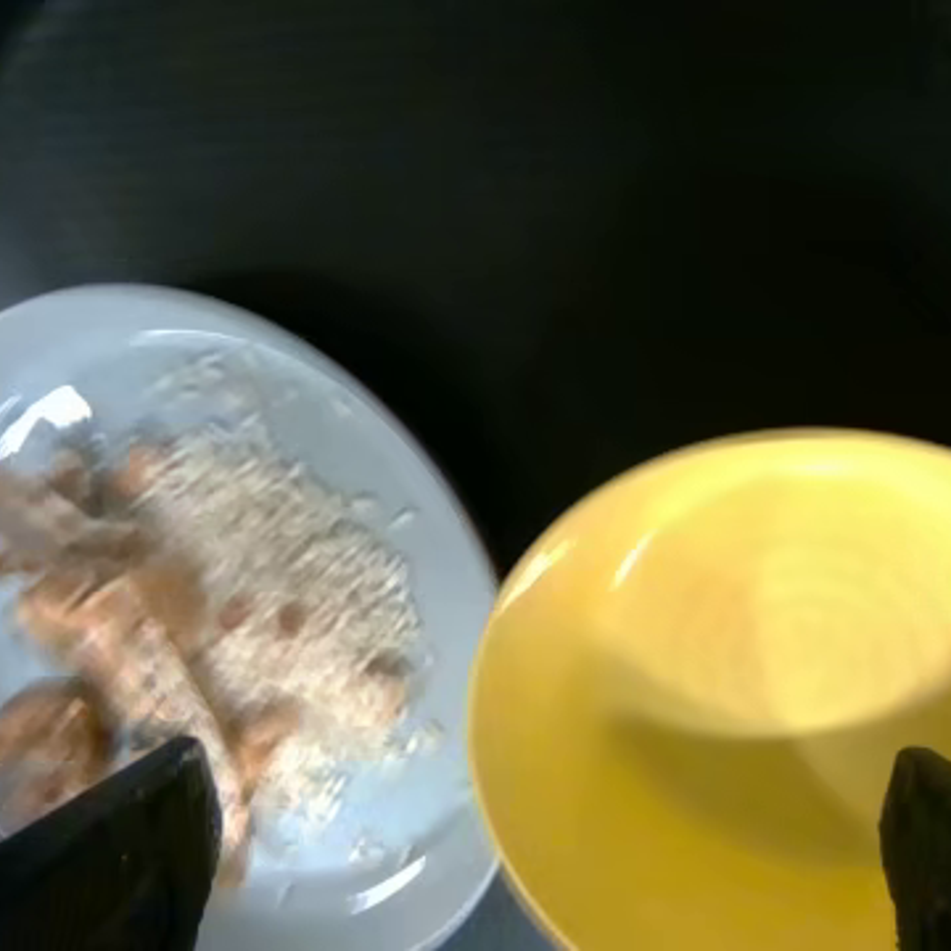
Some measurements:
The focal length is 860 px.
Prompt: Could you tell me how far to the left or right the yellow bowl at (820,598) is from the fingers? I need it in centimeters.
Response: 5.6 centimeters to the right

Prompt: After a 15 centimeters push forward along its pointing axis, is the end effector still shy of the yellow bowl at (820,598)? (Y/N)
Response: N

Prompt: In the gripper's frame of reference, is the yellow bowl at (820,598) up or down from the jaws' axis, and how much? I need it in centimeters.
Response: 2.6 centimeters down

